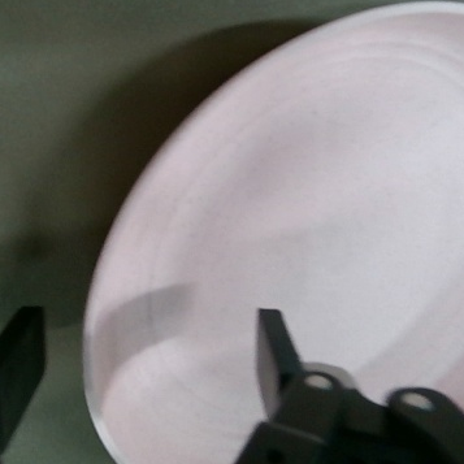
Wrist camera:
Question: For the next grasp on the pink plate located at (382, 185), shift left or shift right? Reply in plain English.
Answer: Horizontally, the pink plate is offset from the gripper to the right.

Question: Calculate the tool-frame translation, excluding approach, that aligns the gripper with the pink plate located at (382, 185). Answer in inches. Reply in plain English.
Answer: Aligning the claw with the pink plate located at (382, 185) in the gripper frame takes 3.4 inches right and 2.0 inches up.

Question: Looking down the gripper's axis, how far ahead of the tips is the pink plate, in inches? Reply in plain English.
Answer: The fingertips would come level with the pink plate after a forward move of 1.1 inches.

